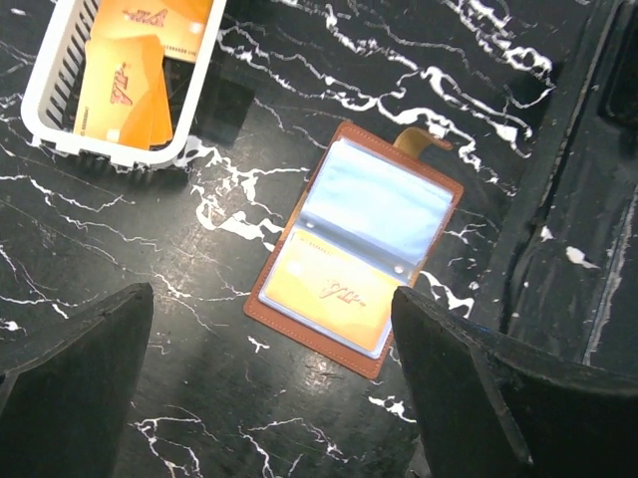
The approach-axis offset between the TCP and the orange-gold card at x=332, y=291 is 3.4in.
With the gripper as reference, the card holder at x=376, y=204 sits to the right.
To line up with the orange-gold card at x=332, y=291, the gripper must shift right.
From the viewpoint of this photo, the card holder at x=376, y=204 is 12.1in away.
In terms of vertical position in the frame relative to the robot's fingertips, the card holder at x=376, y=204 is further up.
